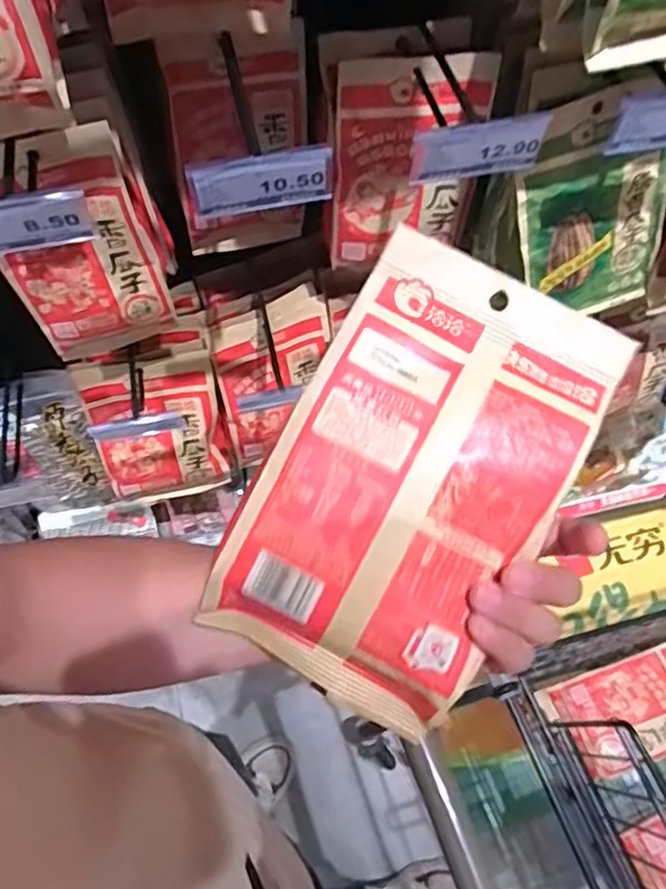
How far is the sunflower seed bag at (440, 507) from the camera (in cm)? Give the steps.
Opposite edges: (513, 277), (312, 682)
True size: about 23.1 cm
Size in pixels = sqrt((513 - 312)^2 + (682 - 277)^2) = 452 px
Focal length: about 630 px
Depth = focal length * true size / size in pixels = 630 * 23.1 / 452 = 32.2 cm
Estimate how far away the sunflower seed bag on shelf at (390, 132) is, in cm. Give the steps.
Opposite edges: (362, 59), (362, 262)
True size: about 20.1 cm
Size in pixels = 262 - 59 = 203 px
Depth = focal length * true size / size in pixels = 630 * 20.1 / 203 = 62.4 cm
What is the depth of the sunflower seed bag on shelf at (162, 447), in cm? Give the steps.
Opposite edges: (139, 361), (169, 492)
True size: about 17.9 cm
Size in pixels = sqrt((169 - 139)^2 + (492 - 361)^2) = 134 px
Depth = focal length * true size / size in pixels = 630 * 17.9 / 134 = 84.2 cm
